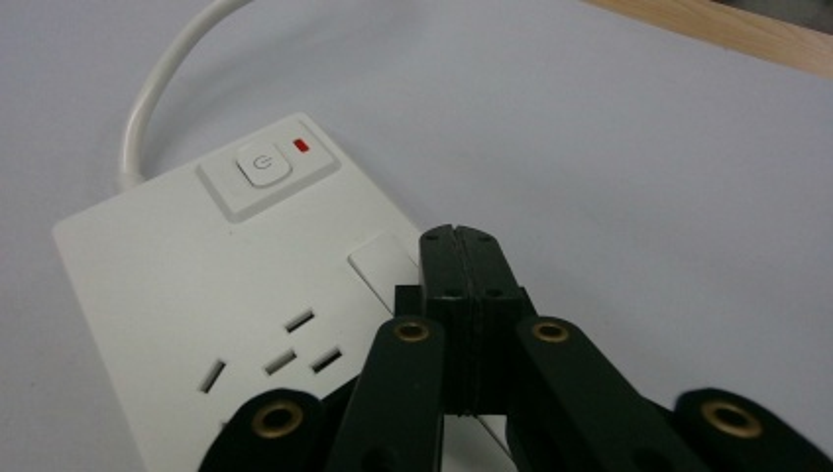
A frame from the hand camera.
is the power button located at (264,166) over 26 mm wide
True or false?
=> false
